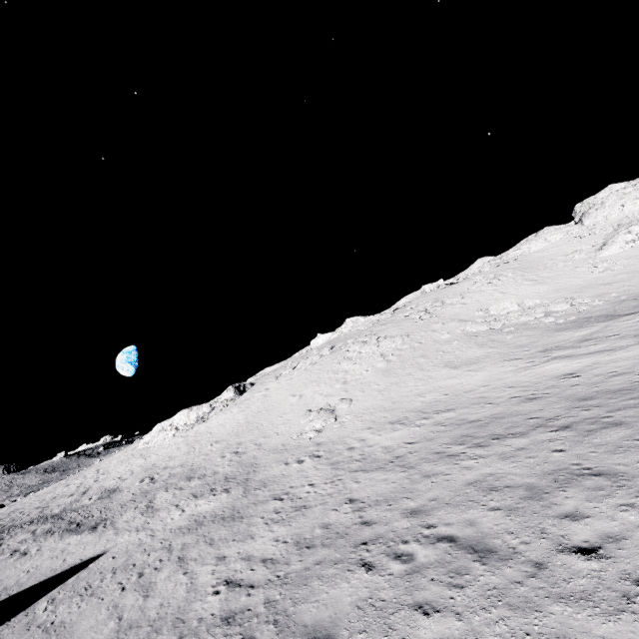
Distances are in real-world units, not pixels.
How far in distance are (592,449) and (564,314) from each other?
70.6 ft

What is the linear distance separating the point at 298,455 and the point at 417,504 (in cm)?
1089

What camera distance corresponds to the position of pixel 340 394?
1092 inches

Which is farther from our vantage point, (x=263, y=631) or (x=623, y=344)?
(x=623, y=344)

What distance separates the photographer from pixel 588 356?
17.2 meters

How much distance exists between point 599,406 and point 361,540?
397 inches

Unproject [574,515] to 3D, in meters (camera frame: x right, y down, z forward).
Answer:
(6.09, 4.69, 7.63)

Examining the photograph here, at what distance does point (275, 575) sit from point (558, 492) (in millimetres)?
8628

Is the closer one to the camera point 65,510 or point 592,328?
point 592,328

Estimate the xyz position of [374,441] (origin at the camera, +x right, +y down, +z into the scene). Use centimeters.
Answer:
(313, 690, 1803)

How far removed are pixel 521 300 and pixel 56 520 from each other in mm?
45417

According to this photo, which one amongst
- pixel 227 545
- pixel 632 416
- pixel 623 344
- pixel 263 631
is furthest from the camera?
pixel 623 344

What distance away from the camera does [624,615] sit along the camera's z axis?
17.2 feet

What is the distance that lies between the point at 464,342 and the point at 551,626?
24.1 metres

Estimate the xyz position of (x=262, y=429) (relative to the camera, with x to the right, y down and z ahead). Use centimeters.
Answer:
(-496, 952, 2758)

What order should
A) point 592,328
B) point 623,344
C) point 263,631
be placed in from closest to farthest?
point 263,631, point 623,344, point 592,328

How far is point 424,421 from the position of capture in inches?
707

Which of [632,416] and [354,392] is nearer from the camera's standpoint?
[632,416]

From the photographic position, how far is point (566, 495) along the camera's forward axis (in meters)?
8.35

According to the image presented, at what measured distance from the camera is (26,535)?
22.1 m

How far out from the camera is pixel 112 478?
31.0 meters

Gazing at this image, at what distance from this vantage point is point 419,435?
16297 millimetres

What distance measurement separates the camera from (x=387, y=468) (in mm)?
14211
